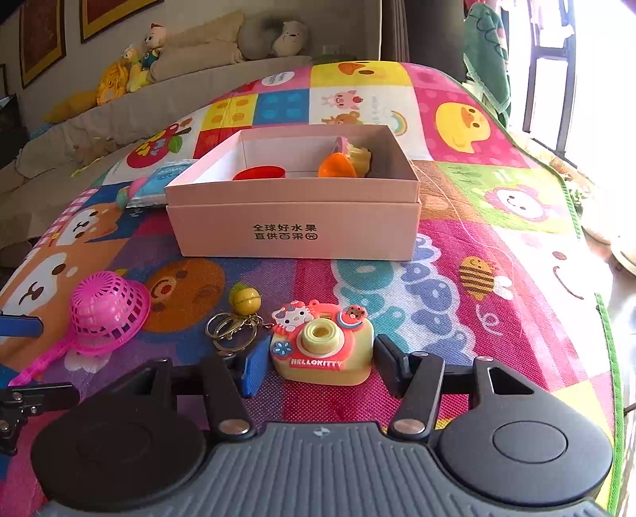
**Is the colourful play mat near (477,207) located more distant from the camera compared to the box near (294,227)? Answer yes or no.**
Yes.

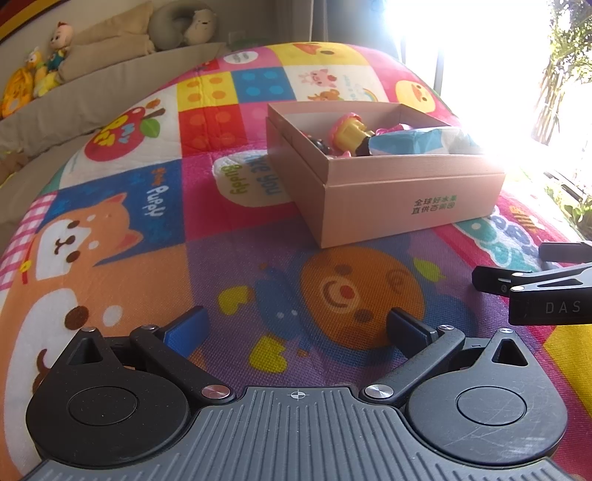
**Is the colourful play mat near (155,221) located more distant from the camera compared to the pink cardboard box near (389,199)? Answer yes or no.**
Yes.

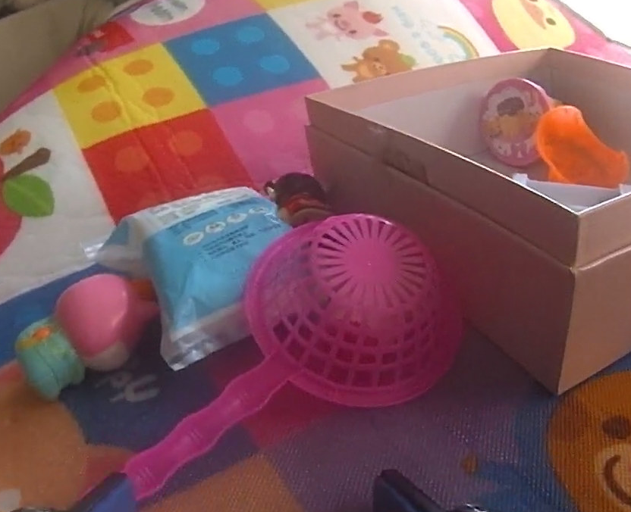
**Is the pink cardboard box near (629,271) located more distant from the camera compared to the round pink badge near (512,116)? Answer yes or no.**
No.

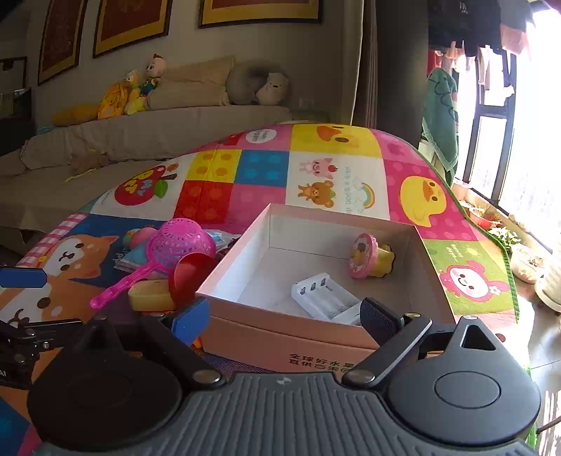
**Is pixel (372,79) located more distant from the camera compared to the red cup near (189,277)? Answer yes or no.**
Yes.

